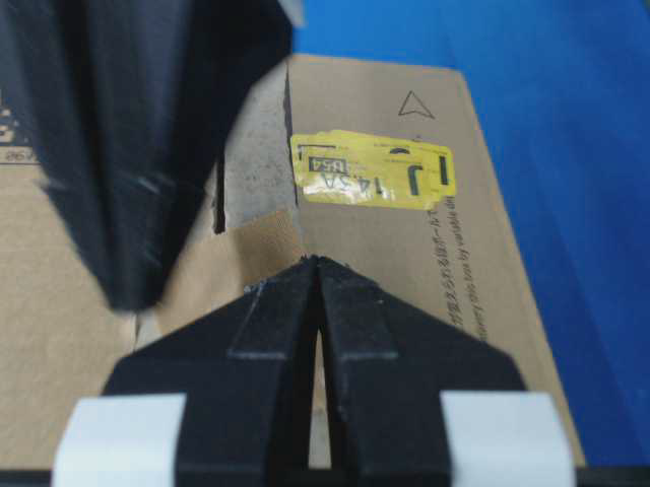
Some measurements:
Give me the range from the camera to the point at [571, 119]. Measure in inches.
16.9 inches
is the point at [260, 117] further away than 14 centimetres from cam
Yes
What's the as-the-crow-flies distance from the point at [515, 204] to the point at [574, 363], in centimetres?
10.0 centimetres
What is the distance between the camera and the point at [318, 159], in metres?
0.232 metres
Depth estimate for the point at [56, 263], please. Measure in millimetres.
198 millimetres
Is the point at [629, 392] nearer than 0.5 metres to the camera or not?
Yes
